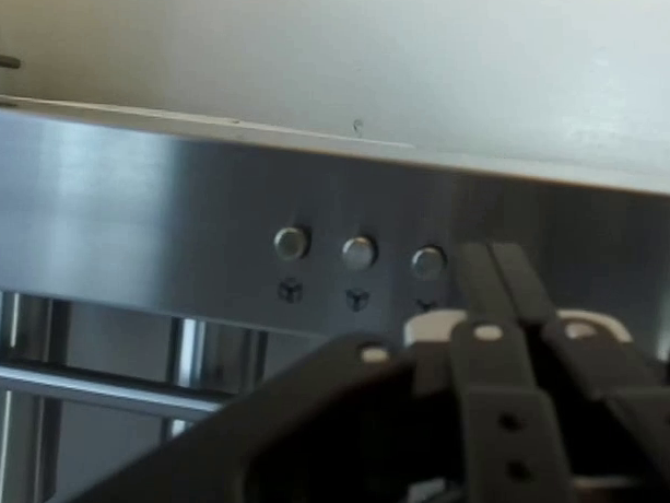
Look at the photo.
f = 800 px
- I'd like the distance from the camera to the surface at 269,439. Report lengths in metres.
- 0.102 m
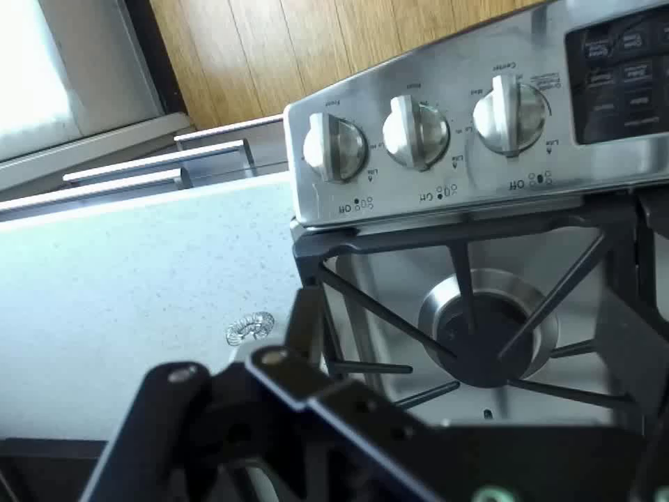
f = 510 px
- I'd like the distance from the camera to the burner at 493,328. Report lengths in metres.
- 0.428 m
